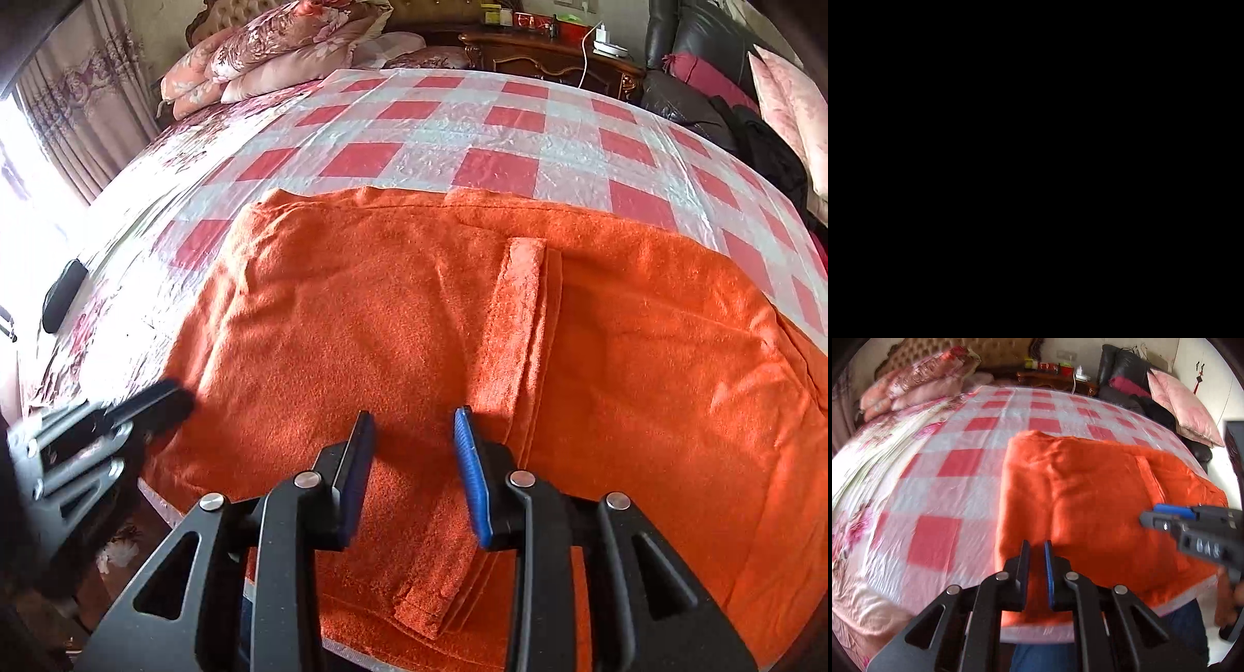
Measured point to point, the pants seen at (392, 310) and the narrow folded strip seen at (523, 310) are six centimetres apart.
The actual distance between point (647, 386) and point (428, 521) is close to eleven centimetres.
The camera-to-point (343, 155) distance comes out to twenty-four centimetres.
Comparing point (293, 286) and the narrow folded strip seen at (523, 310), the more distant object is point (293, 286).
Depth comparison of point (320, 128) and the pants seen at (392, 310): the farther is point (320, 128).
